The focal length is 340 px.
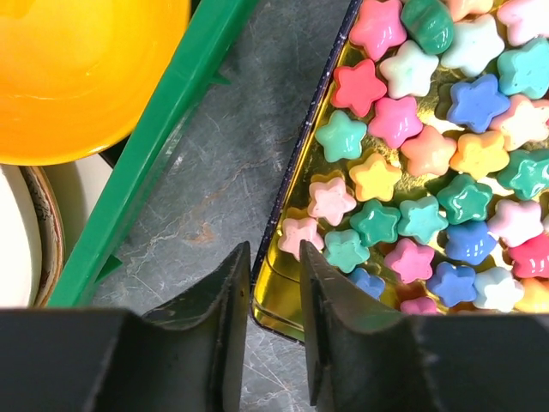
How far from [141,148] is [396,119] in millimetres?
103

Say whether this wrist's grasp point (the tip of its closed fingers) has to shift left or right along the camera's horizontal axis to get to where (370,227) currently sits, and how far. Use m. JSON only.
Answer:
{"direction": "right", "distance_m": 0.044}

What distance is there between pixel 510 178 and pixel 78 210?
0.212 meters

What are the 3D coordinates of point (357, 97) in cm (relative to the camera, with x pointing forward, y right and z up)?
(14.3, 3.3, 4.7)

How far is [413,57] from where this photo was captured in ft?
0.445

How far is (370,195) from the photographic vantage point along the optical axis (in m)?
0.153

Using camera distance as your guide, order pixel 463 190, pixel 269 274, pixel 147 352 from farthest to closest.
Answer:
pixel 269 274
pixel 463 190
pixel 147 352

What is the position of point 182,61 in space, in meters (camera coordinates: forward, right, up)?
(0.111, -0.032, 0.048)

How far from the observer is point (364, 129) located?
5.81 inches

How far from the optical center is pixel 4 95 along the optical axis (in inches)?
5.28

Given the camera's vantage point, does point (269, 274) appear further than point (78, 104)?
Yes

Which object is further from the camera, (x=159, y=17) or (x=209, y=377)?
(x=159, y=17)

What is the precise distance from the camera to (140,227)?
205mm

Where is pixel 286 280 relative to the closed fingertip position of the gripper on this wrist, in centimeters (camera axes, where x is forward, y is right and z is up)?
(2.2, 0.5, -1.9)

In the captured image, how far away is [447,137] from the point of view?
14.7 centimetres

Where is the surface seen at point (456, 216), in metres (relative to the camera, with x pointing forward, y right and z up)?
(0.150, 0.079, -0.004)

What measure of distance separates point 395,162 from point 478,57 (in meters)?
0.052

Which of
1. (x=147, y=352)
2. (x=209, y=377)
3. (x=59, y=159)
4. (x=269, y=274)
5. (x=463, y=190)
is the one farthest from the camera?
(x=269, y=274)

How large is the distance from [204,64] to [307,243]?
0.255ft

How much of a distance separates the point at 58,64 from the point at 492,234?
20.8 centimetres

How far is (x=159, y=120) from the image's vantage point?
0.118 metres

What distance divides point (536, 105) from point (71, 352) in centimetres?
17.4

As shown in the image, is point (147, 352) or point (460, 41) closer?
point (147, 352)

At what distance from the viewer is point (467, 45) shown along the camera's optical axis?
0.443 ft

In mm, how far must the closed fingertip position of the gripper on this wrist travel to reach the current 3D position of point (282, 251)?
20

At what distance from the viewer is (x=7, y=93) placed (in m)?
0.135

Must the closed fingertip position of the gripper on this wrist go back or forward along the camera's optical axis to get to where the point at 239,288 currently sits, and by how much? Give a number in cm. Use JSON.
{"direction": "back", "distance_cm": 5.1}
